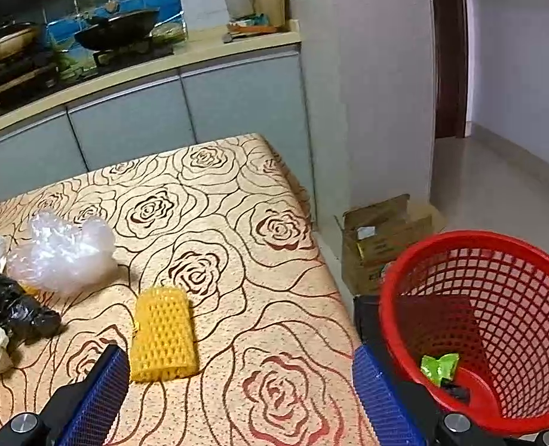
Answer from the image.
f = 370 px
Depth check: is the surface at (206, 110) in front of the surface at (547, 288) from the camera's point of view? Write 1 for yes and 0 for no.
0

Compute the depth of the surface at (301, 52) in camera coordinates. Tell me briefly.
Roughly 107.6 centimetres.

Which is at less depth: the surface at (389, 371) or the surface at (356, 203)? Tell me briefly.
the surface at (389, 371)

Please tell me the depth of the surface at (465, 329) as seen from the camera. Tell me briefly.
The depth is 36.7 centimetres.

